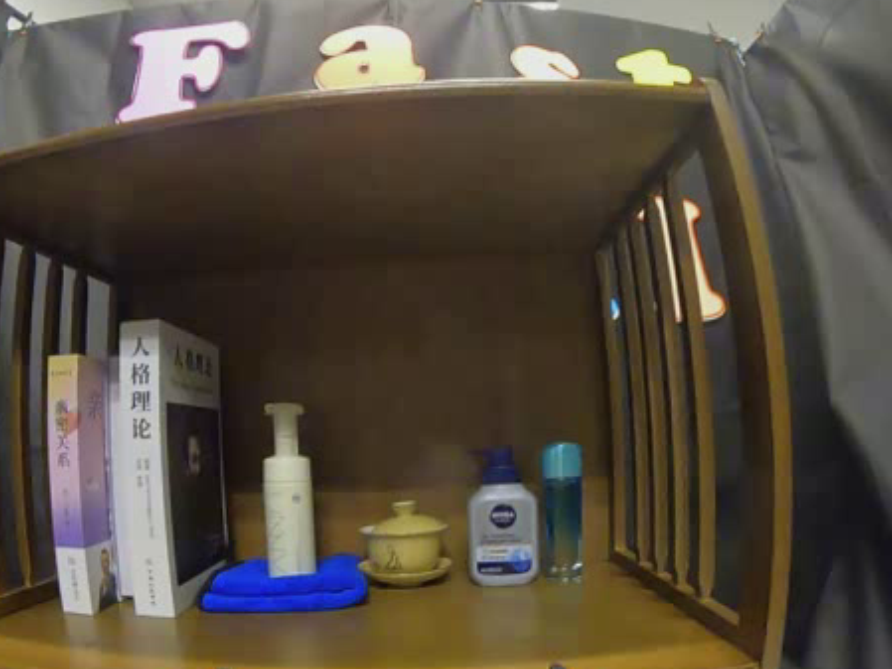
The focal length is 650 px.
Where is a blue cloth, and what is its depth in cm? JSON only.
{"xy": [241, 588], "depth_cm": 50.4}
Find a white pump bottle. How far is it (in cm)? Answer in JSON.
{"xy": [285, 469], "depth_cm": 57.1}
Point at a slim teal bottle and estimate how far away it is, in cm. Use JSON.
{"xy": [559, 463], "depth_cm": 56.6}
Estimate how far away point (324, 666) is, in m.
0.38
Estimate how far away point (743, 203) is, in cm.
30.6
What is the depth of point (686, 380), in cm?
41.7
